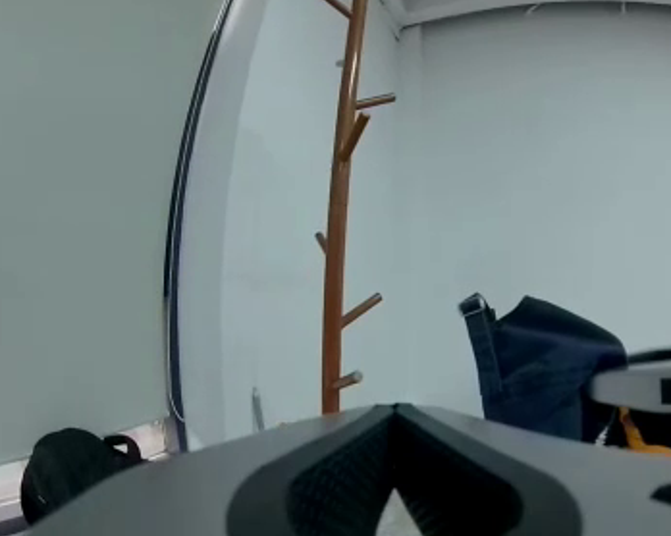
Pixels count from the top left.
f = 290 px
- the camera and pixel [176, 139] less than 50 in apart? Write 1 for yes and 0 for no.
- 1
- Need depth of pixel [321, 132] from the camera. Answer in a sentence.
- Its depth is about 37.0 in.
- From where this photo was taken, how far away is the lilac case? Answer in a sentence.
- I can't spot any lilac case.
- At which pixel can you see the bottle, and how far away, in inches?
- No bottle in view, so I can't say.
